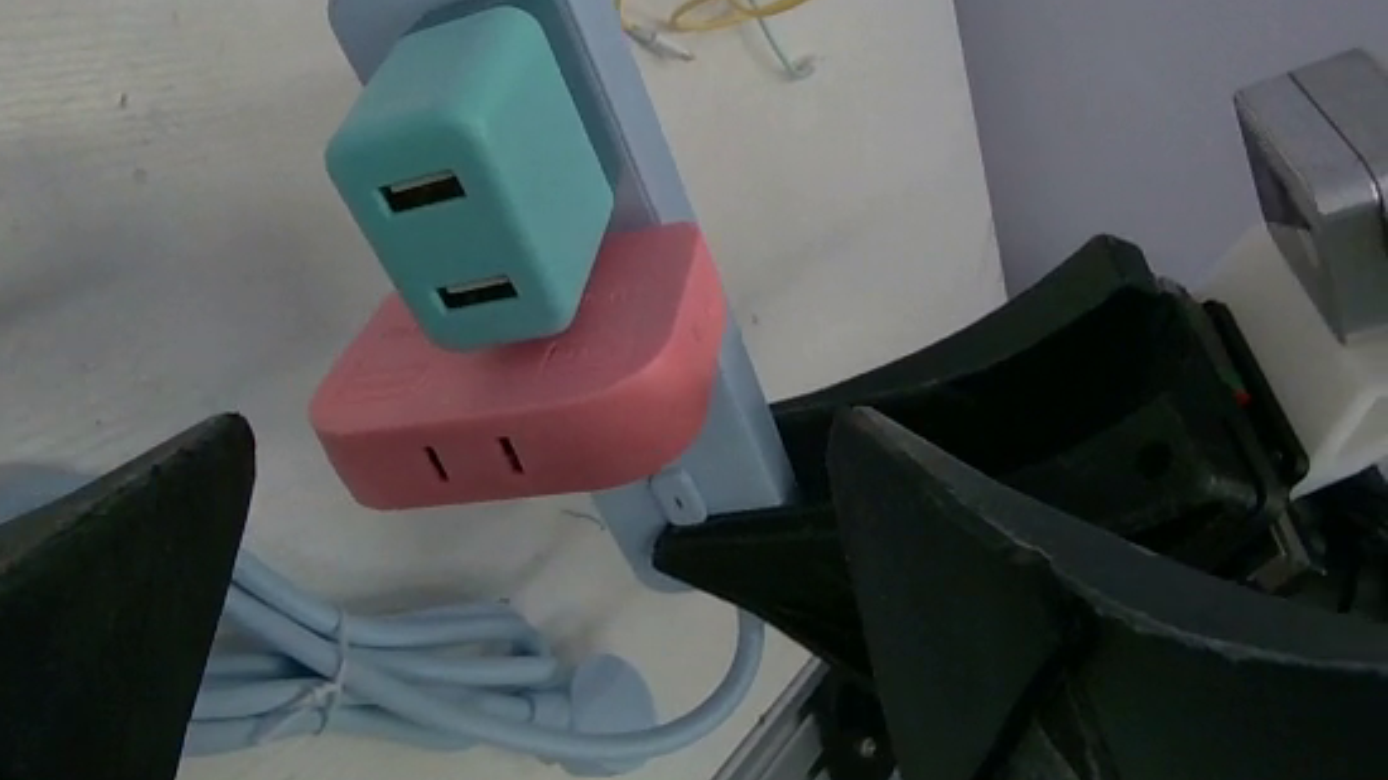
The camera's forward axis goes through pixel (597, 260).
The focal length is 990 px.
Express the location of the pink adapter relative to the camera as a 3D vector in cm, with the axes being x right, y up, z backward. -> (-0.2, -2.1, -13.6)
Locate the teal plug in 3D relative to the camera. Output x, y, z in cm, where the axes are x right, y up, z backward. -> (-1.7, 1.2, -12.8)
